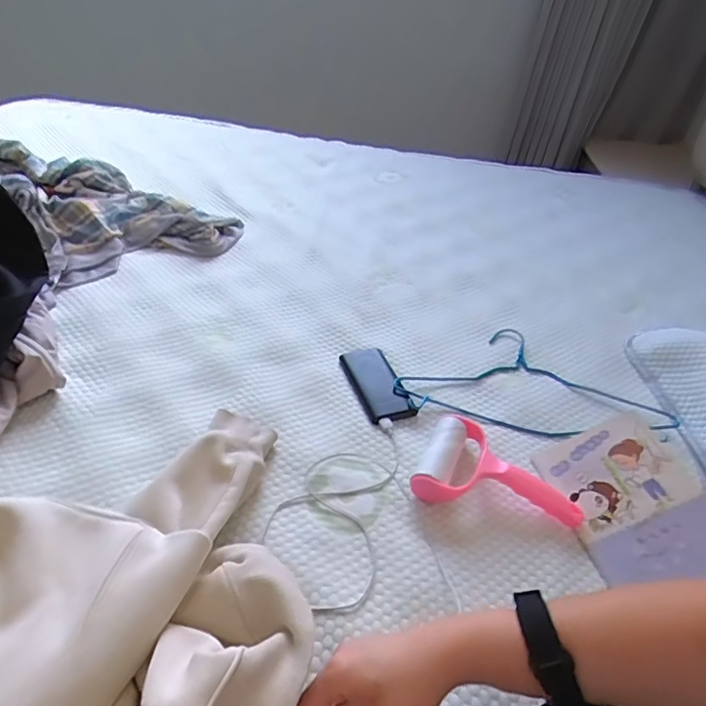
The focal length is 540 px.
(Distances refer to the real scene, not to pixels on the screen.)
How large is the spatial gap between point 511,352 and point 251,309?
1.427 feet

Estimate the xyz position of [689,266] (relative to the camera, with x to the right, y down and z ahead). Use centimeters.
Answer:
(71.8, -18.4, 115.6)

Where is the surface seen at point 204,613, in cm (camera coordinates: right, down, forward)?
(-11.9, 20.9, 43.5)

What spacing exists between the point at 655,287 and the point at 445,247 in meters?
0.44

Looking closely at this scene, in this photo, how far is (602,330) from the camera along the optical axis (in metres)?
0.94

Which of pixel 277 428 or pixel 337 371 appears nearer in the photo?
pixel 277 428

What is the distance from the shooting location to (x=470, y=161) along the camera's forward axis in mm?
1433

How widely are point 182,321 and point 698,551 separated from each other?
74.7cm

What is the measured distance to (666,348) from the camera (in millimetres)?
832

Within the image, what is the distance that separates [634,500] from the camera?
617 mm

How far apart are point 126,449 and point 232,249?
523 millimetres

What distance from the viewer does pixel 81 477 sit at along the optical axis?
0.61 metres

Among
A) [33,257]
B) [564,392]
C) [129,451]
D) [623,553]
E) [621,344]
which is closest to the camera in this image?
[623,553]

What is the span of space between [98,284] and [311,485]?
21.54 inches

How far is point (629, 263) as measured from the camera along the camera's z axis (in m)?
1.15

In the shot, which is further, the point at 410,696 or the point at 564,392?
the point at 564,392

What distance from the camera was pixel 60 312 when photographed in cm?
84.2

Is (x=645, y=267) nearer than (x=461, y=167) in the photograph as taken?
Yes

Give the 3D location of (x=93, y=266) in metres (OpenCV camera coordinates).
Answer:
(-0.452, -0.150, 0.943)

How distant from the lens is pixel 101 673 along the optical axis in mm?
370

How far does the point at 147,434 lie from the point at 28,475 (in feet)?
0.43

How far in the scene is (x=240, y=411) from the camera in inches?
28.47

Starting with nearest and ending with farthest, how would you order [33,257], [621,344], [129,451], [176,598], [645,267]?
[176,598], [129,451], [33,257], [621,344], [645,267]
